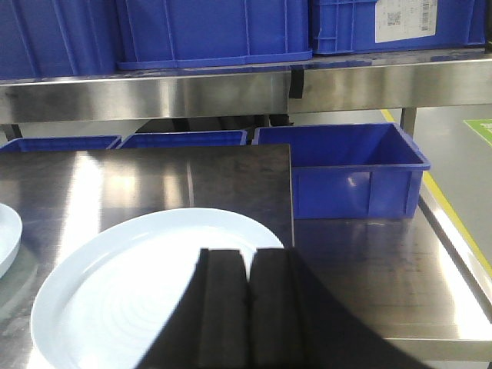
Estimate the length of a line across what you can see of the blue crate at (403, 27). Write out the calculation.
True span: about 28.4 cm
Endpoints: (313, 27), (483, 27)
Span in pixels = 483 - 313 = 170 px
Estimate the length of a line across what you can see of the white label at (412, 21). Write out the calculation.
True span: about 10.1 cm
Endpoints: (375, 21), (436, 21)
Span in pixels = 436 - 375 = 61 px
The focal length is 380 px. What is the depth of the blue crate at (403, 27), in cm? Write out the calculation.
Distance = focal length * true span / span in pixels = 380 * 28.4 / 170 = 63.5 cm
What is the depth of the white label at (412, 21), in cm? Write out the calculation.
Distance = focal length * true span / span in pixels = 380 * 10.1 / 61 = 62.9 cm
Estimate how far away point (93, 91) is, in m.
0.55
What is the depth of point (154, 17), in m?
0.67
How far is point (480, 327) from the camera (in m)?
0.77
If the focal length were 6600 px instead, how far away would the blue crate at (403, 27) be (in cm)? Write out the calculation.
Distance = focal length * true span / span in pixels = 6600 * 28.4 / 170 = 1102.6 cm
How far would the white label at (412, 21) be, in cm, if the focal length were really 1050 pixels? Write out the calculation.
Distance = focal length * true span / span in pixels = 1050 * 10.1 / 61 = 173.9 cm
